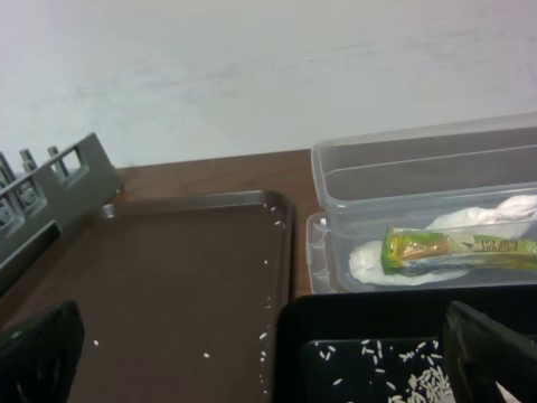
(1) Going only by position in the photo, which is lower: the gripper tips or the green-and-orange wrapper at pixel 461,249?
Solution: the gripper tips
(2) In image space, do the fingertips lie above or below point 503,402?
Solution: above
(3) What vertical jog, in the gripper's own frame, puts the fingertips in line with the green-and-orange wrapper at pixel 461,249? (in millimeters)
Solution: down by 93 mm
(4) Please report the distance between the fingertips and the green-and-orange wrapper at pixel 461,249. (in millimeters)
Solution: 273 mm
